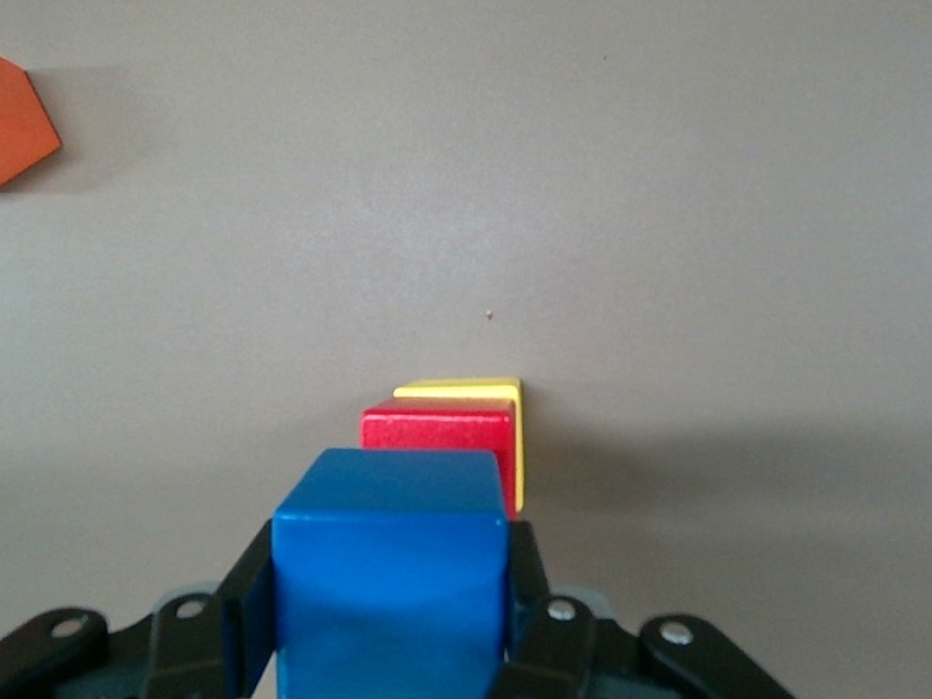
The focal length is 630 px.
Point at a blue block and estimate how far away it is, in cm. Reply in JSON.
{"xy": [390, 539], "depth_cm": 12.8}
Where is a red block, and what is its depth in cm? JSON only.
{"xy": [403, 422], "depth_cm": 19.9}
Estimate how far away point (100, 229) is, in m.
0.319
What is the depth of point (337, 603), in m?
0.129
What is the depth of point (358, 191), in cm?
30.2
